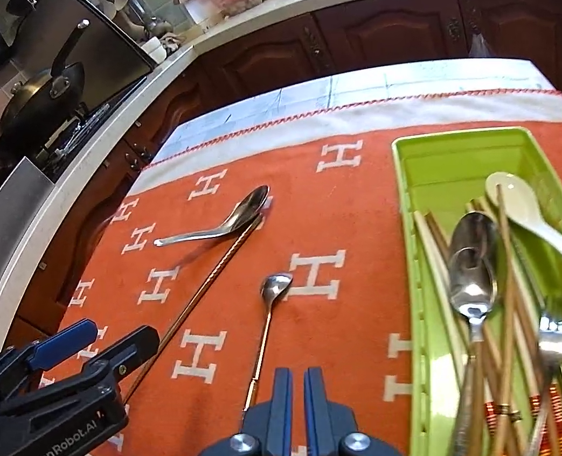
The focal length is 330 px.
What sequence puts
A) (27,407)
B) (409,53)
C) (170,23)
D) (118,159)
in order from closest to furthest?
(27,407) → (118,159) → (409,53) → (170,23)

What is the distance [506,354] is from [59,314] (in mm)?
600

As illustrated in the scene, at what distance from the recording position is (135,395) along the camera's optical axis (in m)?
0.248

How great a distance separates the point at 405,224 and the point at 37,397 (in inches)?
8.61

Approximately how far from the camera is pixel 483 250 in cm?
17.1

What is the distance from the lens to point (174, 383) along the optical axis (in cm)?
24.0

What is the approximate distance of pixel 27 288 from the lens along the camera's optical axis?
404 mm

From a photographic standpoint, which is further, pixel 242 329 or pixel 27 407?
pixel 242 329

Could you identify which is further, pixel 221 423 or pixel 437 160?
pixel 437 160

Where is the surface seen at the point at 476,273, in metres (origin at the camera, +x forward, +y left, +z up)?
(0.169, -0.115, -0.023)

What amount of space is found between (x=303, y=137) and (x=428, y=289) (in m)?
0.257

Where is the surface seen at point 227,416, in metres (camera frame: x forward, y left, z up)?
(0.203, 0.039, -0.131)

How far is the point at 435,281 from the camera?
0.659ft

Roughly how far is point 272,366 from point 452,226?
0.169m

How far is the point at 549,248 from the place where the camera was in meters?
0.178

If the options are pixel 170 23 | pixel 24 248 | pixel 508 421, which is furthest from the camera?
pixel 170 23

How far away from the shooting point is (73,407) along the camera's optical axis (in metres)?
0.102

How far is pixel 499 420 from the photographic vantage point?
12.1 cm

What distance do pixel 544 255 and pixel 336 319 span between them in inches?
6.32

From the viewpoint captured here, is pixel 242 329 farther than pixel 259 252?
No

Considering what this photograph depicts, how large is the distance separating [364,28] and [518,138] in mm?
676

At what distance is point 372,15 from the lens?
0.688 m

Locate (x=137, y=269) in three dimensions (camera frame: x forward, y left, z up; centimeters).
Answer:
(36.8, 17.3, -4.5)
